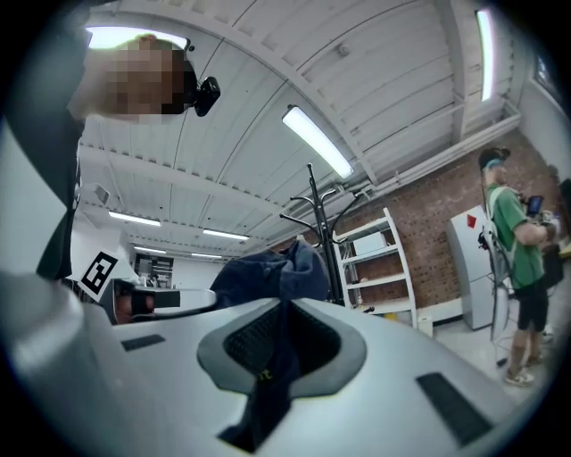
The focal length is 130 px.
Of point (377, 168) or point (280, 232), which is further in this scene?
point (280, 232)

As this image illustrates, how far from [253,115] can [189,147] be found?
0.96 meters

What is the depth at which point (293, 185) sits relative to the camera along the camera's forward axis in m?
2.45

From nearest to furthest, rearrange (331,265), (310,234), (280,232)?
1. (331,265)
2. (310,234)
3. (280,232)

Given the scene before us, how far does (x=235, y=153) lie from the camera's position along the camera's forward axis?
1640 millimetres

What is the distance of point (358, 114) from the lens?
123.5 cm

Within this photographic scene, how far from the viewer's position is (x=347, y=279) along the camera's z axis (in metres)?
2.39

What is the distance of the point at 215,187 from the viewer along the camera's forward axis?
2.08 meters

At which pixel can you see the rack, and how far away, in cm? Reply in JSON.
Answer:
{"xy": [324, 241], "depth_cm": 59.8}

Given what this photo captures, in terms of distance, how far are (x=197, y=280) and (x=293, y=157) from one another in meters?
4.99

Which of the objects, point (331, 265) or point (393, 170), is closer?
point (331, 265)

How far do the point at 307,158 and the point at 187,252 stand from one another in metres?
4.74

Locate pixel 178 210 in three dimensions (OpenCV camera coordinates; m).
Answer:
(-2.458, -0.475, 2.585)

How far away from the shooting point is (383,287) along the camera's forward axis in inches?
79.06

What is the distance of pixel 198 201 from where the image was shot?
2.46 metres

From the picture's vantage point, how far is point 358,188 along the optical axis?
7.653 ft

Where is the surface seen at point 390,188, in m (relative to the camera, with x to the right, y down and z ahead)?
(1.894, -0.772, 2.050)

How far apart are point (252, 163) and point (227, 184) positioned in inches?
24.94
